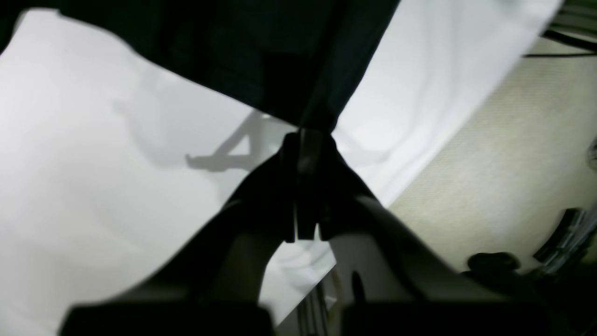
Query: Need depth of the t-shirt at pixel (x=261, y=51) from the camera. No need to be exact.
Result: Maybe 21 centimeters.
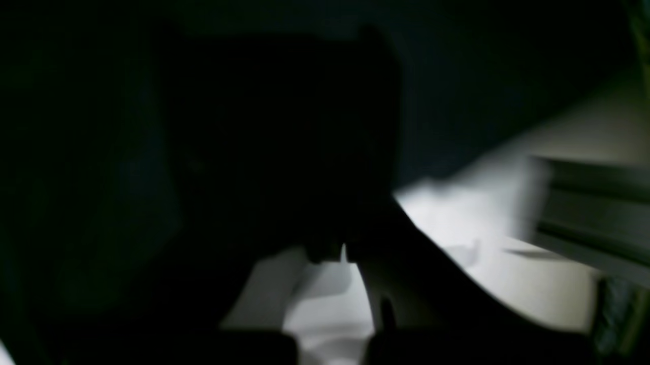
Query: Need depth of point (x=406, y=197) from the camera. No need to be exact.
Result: Maybe 13 centimeters.
